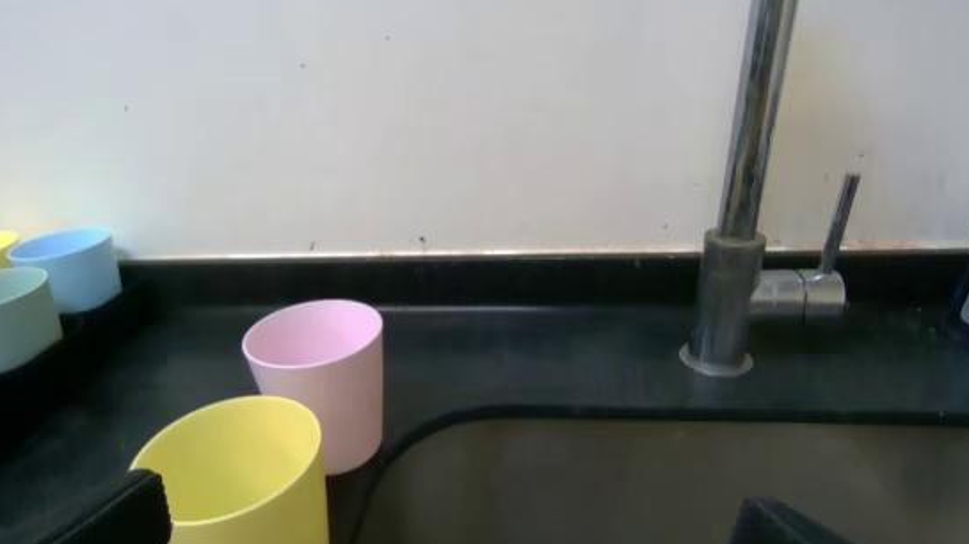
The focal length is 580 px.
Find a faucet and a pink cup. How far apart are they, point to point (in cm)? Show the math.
Faucet: at (744, 180), depth ~ 34.4 cm
Pink cup: at (319, 379), depth ~ 28.5 cm
Gap across the image ~ 26.4 cm
Depth gap = 34.4 - 28.5 = 5.9 cm
Distance = sqrt(gap across the image**2 + depth gap**2) = sqrt(26.4**2 + 5.9**2) = 27.1 cm
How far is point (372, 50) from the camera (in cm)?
42.7
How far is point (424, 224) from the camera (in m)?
0.478
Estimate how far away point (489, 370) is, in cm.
39.5
